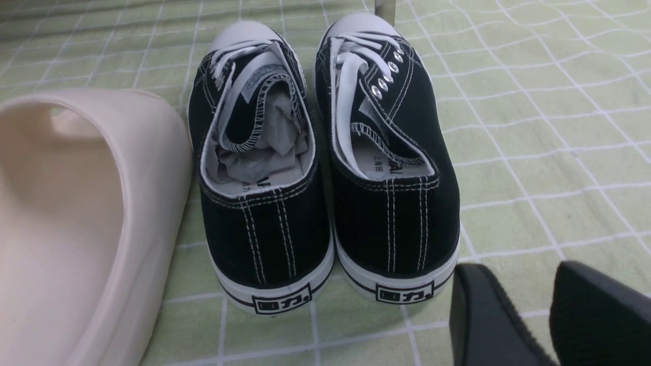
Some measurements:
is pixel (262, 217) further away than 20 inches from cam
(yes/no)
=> no
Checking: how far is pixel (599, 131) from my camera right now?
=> 13 inches
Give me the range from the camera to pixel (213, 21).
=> 21 inches
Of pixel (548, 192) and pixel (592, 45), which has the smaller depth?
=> pixel (548, 192)
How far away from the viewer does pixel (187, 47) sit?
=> 19 inches
